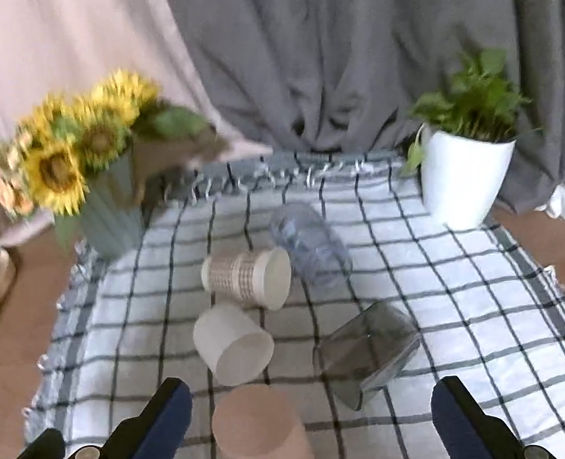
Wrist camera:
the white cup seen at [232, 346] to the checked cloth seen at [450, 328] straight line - 24.5 centimetres.
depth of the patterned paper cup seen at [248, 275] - 39.4 centimetres.
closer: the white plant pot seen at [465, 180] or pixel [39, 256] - The white plant pot seen at [465, 180].
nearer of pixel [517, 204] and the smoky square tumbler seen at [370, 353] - The smoky square tumbler seen at [370, 353].
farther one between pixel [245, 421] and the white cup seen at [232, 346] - The white cup seen at [232, 346].
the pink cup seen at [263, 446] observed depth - 19.8 centimetres.
